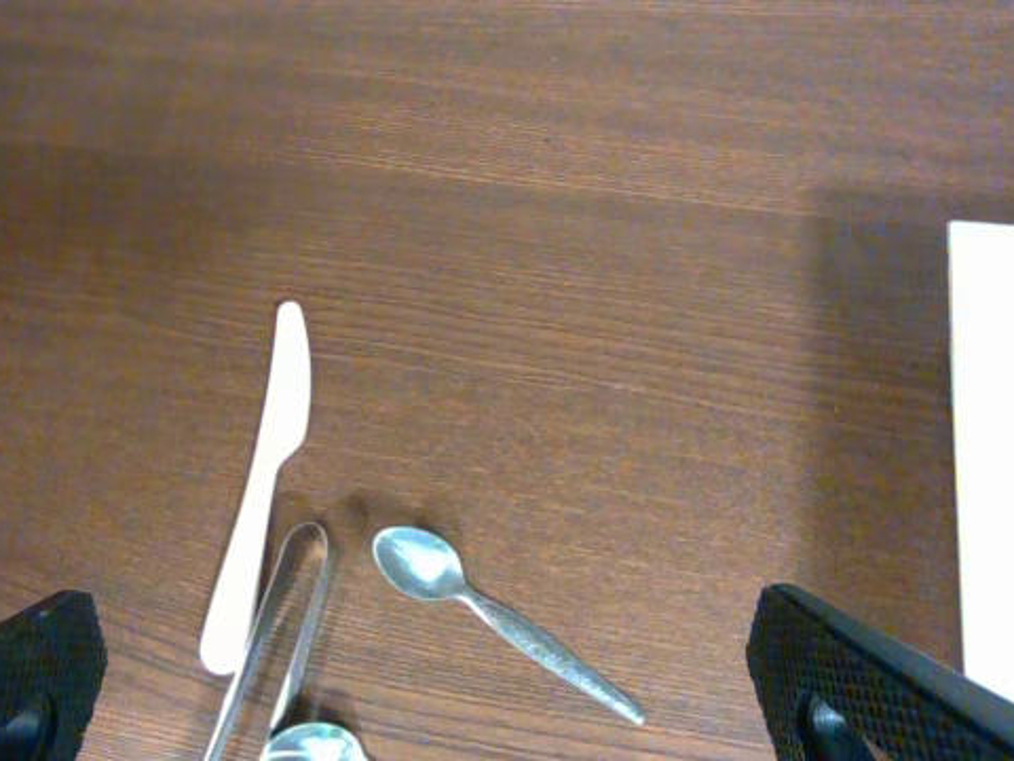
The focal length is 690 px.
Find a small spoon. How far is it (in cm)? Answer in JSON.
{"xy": [417, 559], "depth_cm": 30.7}
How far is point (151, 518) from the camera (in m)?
0.334
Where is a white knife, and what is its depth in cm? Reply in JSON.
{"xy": [282, 436], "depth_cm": 33.6}
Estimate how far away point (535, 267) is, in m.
0.346
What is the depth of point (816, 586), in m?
0.289
